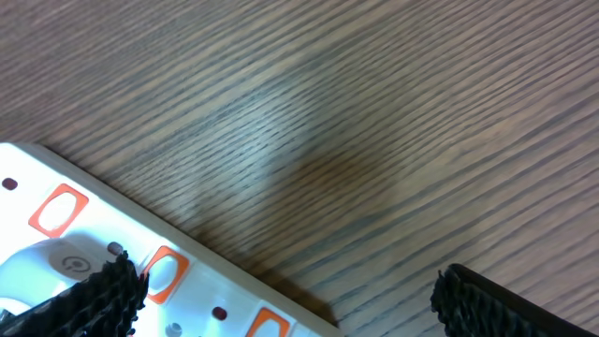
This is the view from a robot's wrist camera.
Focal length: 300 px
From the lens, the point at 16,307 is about 9.9 cm away.
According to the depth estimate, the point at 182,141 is 16.0 cm from the camera.
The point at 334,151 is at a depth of 16.0 cm.
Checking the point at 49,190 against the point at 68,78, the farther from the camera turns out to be the point at 68,78.
